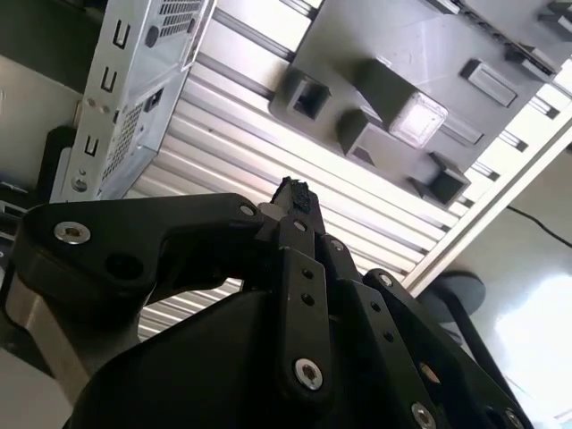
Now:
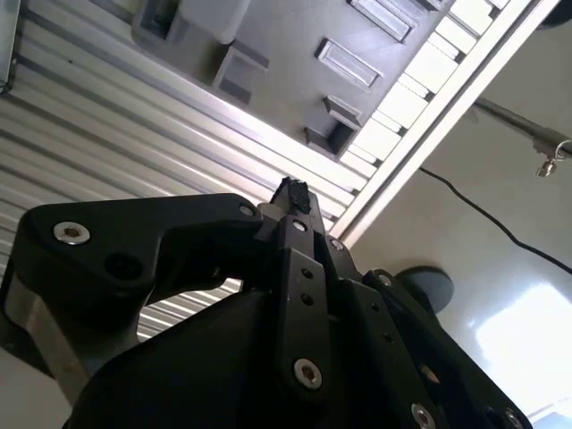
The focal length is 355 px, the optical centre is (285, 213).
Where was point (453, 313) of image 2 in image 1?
[484, 315]
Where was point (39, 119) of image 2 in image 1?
[175, 178]
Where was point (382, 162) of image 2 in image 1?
[473, 203]
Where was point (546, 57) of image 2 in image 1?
out of view
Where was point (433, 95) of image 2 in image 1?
[526, 145]
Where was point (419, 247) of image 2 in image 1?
hidden
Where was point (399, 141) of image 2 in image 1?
[491, 185]
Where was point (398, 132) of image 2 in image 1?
[489, 177]
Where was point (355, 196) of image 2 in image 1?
[446, 232]
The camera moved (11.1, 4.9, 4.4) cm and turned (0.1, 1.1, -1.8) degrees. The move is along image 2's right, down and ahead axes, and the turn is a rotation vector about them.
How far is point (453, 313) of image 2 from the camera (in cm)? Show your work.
Match in image 1: (484, 315)
Lens distortion: small
Without the rotation = (484, 315) rotated by (-0.1, -1.1, 1.8) degrees = (472, 321)
Parallax in x = 472 − 453 = 19 px
Pixels from centre = 472 − 285 = 187 px
Depth = (focal length × move right − pixels from centre × move ahead) ÷ parallax = (355 × 11.1 − 187 × 4.4) ÷ 19 = (3940.5 − 822.8) ÷ 19 = 3117.7 ÷ 19 = 164.1 cm
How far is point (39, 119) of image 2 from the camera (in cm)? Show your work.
Match in image 1: (175, 178)
Lens distortion: small
Without the rotation = (175, 178) rotated by (-0.1, -1.1, 1.8) degrees = (169, 175)
Parallax in x = 169 − 39 = 130 px
Pixels from centre = 169 − 285 = -116 px
Depth = (focal length × move right − pixels from centre × move ahead) ÷ parallax = (355 × 11.1 − (-116) × 4.4) ÷ 130 = (3940.5 − (-510.4)) ÷ 130 = 4450.9 ÷ 130 = 34.2 cm
